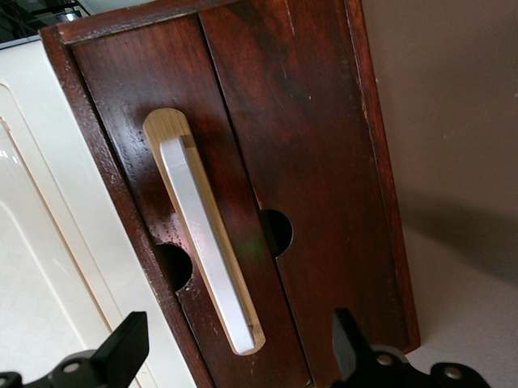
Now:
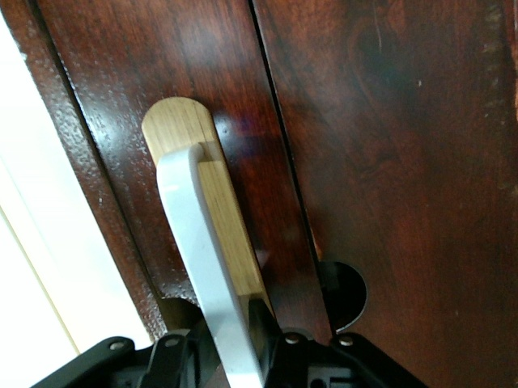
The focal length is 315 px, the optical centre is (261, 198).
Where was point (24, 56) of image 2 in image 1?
[62, 83]
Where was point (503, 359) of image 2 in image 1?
[378, 267]
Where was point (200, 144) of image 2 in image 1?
[181, 137]
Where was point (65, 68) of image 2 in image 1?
[89, 90]
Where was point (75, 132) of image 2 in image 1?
[96, 131]
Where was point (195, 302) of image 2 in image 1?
[180, 245]
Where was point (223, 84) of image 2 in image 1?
[194, 99]
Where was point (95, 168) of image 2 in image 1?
[109, 155]
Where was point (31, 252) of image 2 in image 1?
[59, 218]
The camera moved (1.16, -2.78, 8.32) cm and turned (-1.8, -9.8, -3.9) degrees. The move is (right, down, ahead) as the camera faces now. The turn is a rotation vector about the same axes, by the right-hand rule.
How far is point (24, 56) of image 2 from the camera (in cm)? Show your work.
Match in image 1: (62, 83)
Lens distortion: small
With the camera's turn undone = (62, 83) rotated by (1.8, 9.8, 3.9) degrees = (136, 71)
Parallax in x = 136 − 24 = 112 px
Pixels from centre = 136 − 261 = -125 px
Depth = (focal length × move right − pixels from centre × move ahead) ÷ parallax = (315 × 1.16 − (-125) × 8.32) ÷ 112 = (365.4 − (-1040)) ÷ 112 = 1405.4 ÷ 112 = 12.5 cm
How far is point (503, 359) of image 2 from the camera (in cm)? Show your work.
Match in image 1: (378, 267)
Lens distortion: small
With the camera's turn undone = (378, 267) rotated by (1.8, 9.8, 3.9) degrees = (438, 272)
Parallax in y = 272 − 359 = -87 px
Pixels from centre = 272 − 198 = 74 px
Depth = (focal length × move down − pixels from centre × move ahead) ÷ parallax = (315 × (-2.78) − 74 × 8.32) ÷ (-87) = (-875.7 − 615.68) ÷ (-87) = -1491.38 ÷ (-87) = 17.1 cm
